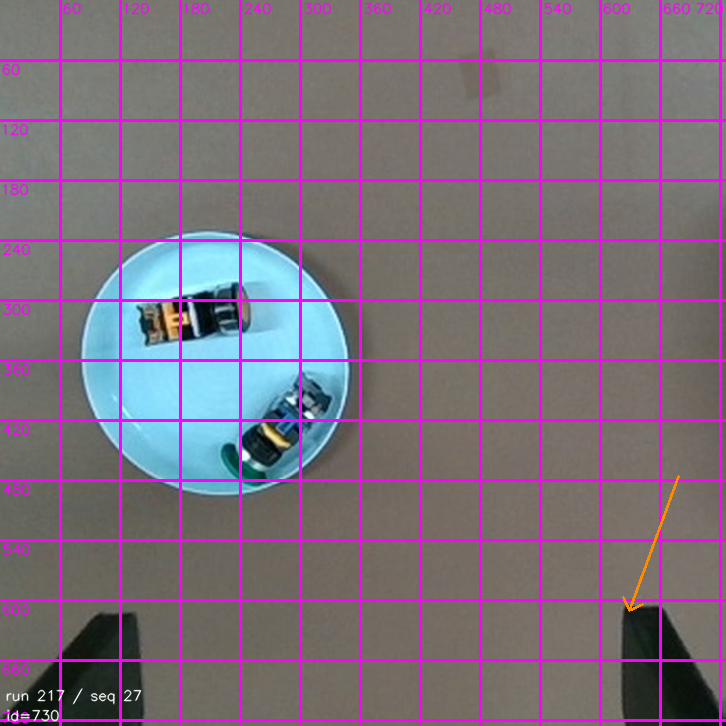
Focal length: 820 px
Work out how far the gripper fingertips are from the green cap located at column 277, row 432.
15.5 inches
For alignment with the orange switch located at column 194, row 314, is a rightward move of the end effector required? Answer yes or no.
no
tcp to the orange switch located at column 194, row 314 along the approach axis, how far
14.7 inches
